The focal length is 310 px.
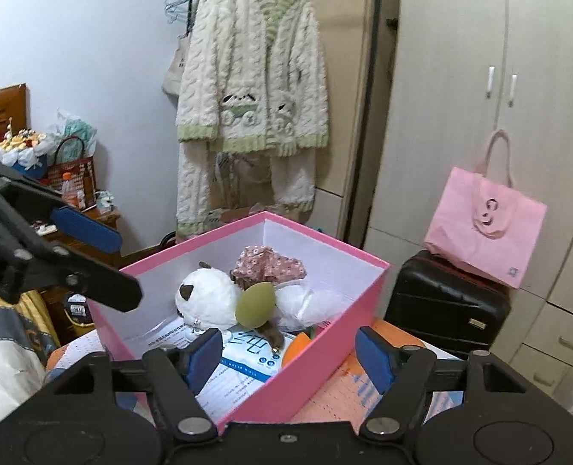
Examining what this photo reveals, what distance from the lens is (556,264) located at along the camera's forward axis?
728 millimetres

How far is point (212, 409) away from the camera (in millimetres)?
280

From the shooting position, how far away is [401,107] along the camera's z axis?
932mm

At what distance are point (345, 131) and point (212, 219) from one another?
61.8cm

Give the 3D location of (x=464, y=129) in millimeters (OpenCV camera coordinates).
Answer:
(535, -324, 824)

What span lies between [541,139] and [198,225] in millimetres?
1149

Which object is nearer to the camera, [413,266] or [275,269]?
[275,269]

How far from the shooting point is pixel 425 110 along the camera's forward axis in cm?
88.4

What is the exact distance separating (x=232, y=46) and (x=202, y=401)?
95.2 centimetres

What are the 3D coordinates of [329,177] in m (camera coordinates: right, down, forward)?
(0.176, -0.232, 1.310)

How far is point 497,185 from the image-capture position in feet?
2.48

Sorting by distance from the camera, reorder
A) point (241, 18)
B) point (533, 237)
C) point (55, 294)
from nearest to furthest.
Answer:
point (533, 237)
point (241, 18)
point (55, 294)

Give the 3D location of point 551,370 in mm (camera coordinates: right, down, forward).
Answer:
(980, 474, 781)

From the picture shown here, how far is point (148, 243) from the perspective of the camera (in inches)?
63.10

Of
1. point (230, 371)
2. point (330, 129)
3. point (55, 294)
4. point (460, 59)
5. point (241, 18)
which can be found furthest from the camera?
point (330, 129)

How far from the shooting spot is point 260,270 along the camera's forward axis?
0.37 metres

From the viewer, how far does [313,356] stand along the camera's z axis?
0.26 m

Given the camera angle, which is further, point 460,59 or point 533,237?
point 460,59

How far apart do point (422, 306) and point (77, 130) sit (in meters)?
1.40

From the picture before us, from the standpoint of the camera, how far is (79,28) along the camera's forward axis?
36.76 inches

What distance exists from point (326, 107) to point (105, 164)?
1.00m

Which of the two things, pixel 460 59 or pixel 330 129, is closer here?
pixel 460 59

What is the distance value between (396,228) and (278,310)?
2.690ft
